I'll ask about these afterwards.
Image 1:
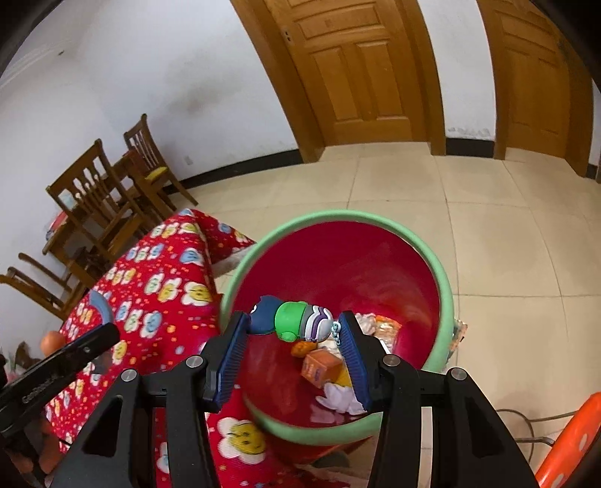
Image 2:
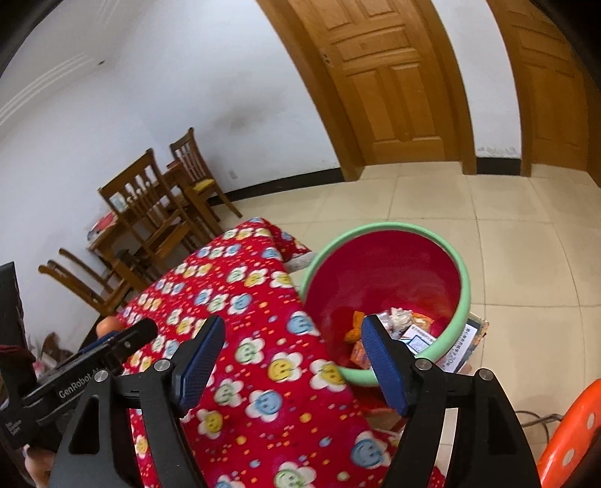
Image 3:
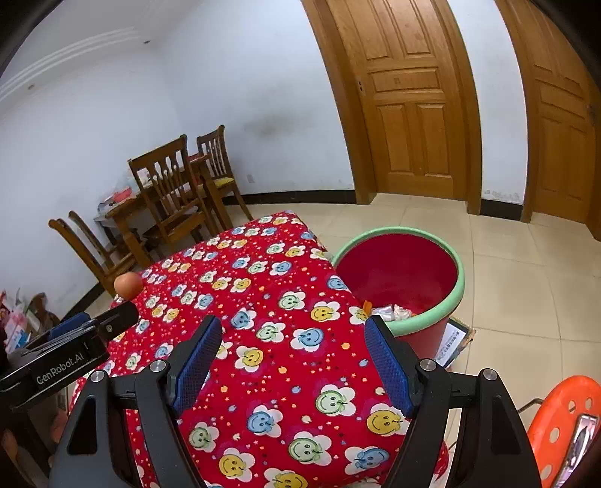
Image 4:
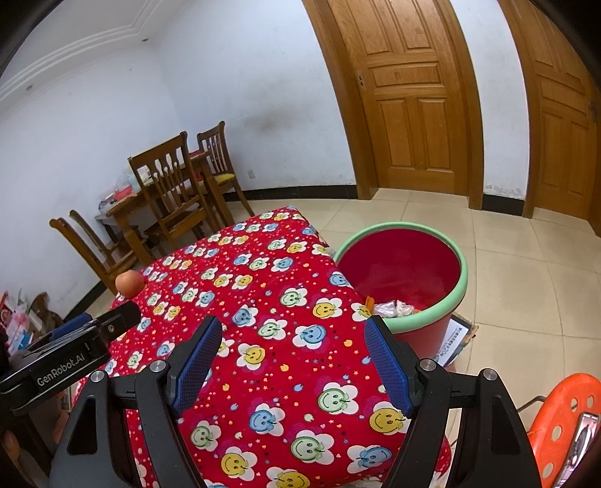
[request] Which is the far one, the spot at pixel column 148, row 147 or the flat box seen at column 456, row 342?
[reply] The spot at pixel column 148, row 147.
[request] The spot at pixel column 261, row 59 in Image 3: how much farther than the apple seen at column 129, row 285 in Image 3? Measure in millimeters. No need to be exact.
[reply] 912 millimeters.
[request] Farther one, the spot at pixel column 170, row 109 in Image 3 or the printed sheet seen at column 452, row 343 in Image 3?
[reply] The spot at pixel column 170, row 109 in Image 3.
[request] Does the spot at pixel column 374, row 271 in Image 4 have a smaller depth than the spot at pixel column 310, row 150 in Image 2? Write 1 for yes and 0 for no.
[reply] 1
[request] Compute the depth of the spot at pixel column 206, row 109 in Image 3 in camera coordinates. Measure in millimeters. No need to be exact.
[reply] 1971 millimeters.
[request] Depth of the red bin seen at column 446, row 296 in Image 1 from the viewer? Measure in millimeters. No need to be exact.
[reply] 153 millimeters.
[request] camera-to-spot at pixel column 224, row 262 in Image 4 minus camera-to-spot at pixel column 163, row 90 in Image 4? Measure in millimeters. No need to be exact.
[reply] -1495 millimeters.
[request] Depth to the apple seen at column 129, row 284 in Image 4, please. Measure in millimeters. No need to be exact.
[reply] 452 millimeters.
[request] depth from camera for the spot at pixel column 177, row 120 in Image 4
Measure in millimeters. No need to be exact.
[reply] 2256 millimeters.
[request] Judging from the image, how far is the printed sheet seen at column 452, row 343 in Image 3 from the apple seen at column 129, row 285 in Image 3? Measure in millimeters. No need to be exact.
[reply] 784 millimeters.
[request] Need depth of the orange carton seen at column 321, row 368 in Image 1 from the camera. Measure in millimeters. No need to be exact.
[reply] 329 millimeters.
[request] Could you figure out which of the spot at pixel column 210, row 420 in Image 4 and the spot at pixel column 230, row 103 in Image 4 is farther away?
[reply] The spot at pixel column 230, row 103 in Image 4.
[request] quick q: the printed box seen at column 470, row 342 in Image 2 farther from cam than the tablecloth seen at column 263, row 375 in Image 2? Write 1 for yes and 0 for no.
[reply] 1
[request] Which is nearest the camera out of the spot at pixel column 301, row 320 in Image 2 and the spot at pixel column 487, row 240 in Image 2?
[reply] The spot at pixel column 301, row 320 in Image 2.
